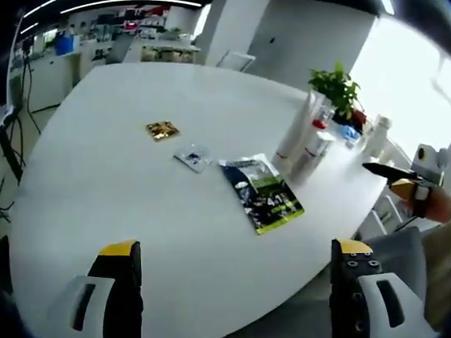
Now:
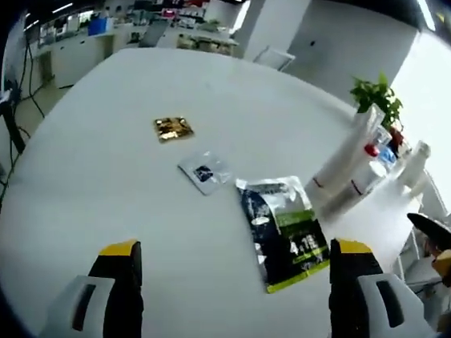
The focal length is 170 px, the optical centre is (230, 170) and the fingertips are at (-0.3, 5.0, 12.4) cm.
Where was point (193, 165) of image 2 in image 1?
[185, 153]
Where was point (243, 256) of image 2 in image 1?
[232, 211]
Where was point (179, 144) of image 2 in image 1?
[170, 141]
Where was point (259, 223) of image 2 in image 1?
[240, 187]
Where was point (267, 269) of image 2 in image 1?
[254, 217]
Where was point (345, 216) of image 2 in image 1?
[309, 179]
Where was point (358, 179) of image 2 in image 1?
[310, 145]
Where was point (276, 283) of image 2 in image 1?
[263, 226]
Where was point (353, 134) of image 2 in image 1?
[299, 114]
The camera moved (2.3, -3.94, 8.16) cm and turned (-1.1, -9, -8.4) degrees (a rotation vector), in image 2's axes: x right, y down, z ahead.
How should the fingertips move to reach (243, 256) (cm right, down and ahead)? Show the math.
Same point in image 1: (232, 211)
Lens distortion: too large to triangulate
Depth by eye ≈ 17.7 cm
Right of the camera ≈ 1.4 cm
Down from the camera ≈ 9.9 cm
From the fingertips = (right, down, depth) − fingertips = (1.4, 9.9, 17.7) − (-0.3, 5.0, 12.4) = (1.7, 4.9, 5.3) cm
Between the fingers? no
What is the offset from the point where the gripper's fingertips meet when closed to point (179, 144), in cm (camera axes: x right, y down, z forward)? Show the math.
Same point in image 1: (170, 141)
Lens distortion: too large to triangulate
Depth by eye ≈ 26.4 cm
Right of the camera ≈ -8.2 cm
Down from the camera ≈ -4.2 cm
From the fingertips = (right, down, depth) − fingertips = (-8.2, -4.2, 26.4) − (-0.3, 5.0, 12.4) = (-7.9, -9.2, 14.0) cm
Between the fingers? no
